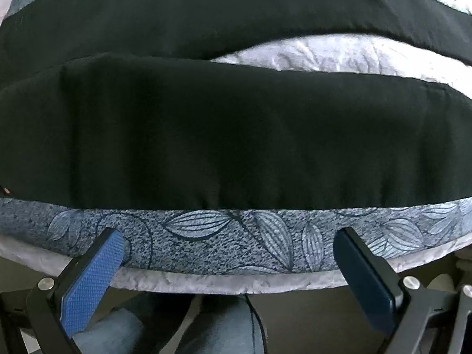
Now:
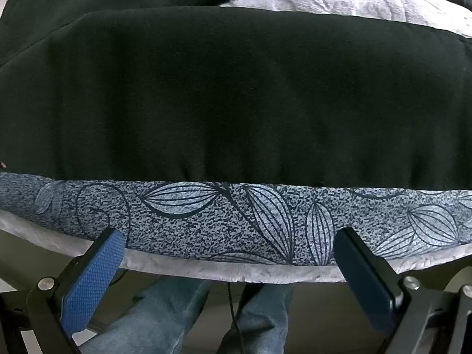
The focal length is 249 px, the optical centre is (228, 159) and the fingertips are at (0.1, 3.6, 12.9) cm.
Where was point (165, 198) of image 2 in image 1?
[185, 225]
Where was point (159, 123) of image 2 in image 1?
[177, 160]
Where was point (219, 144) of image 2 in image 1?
[230, 178]
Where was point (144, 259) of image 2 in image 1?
[157, 279]
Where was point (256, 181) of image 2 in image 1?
[261, 207]
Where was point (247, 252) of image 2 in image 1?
[256, 265]
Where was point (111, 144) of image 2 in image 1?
[133, 177]
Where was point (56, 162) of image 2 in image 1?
[72, 192]
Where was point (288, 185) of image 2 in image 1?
[287, 209]
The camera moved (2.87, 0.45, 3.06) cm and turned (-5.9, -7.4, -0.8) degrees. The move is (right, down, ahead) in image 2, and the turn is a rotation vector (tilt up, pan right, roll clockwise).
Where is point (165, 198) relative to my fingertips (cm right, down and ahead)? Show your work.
Match in image 1: (185, 225)
Lens distortion: small
Without the rotation = (185, 225) rotated by (5.9, 7.4, 0.8) degrees = (217, 197)
Disparity in x = 217 - 165 = 52 px
Pixels from centre = 217 - 228 = -11 px
Depth = (focal length * move right - pixels from centre * move ahead) / disparity = (249 * 2.87 - (-11) * 3.06) / 52 = (714.63 - (-33.66)) / 52 = 748.29 / 52 = 14.4 cm
Right of the camera ~ -3.7 cm
Down from the camera ~ 2.4 cm
Offset = (right, down, depth) - fingertips = (-3.7, 2.4, 14.4) - (0.1, 3.6, 12.9) = (-3.8, -1.2, 1.5) cm
Would the fingertips close on that exact spot? no
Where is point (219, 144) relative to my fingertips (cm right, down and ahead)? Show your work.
Match in image 1: (230, 178)
Lens distortion: small
Without the rotation = (230, 178) rotated by (5.9, 7.4, 0.8) degrees = (262, 153)
Disparity in x = 262 - 219 = 43 px
Pixels from centre = 262 - 228 = 34 px
Depth = (focal length * move right - pixels from centre * move ahead) / disparity = (249 * 2.87 - 34 * 3.06) / 43 = (714.63 - 104.04) / 43 = 610.59 / 43 = 14.2 cm
Right of the camera = (x - centre x) * depth / focal length = (219 - 228) * 14.2 / 249 = -0.5 cm
Down from the camera = (y - centre y) * depth / focal length = (144 - 159) * 14.2 / 249 = -0.9 cm
Offset = (right, down, depth) - fingertips = (-0.5, -0.9, 14.2) - (0.1, 3.6, 12.9) = (-0.6, -4.5, 1.3) cm
Would the fingertips close on that exact spot? no
